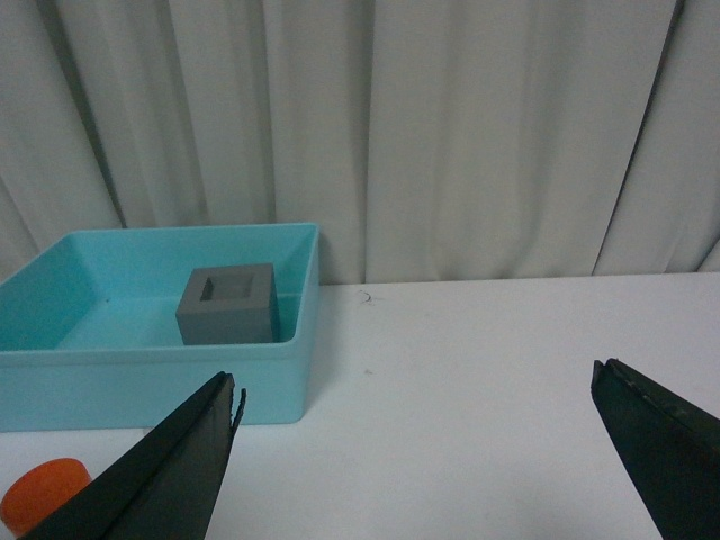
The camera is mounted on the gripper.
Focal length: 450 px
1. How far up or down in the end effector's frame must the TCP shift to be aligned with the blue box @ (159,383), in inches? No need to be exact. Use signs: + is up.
-8
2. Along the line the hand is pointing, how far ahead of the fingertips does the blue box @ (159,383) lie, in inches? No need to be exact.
8
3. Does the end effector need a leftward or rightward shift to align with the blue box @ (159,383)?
left
